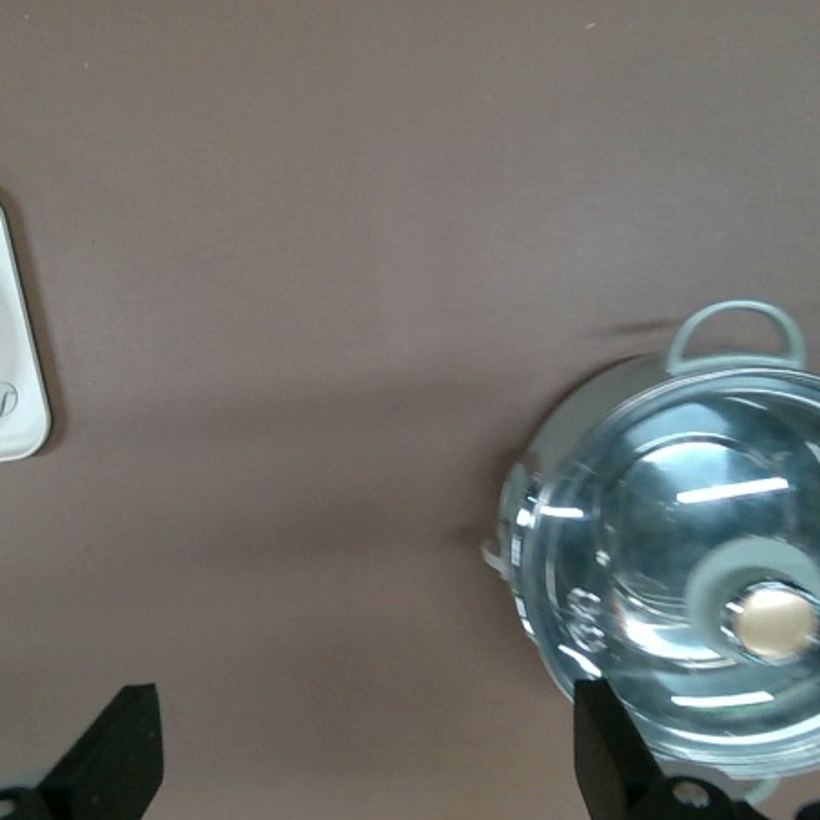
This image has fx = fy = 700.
the pot near (733, 543) distance from fingertips ... 10.5 inches.
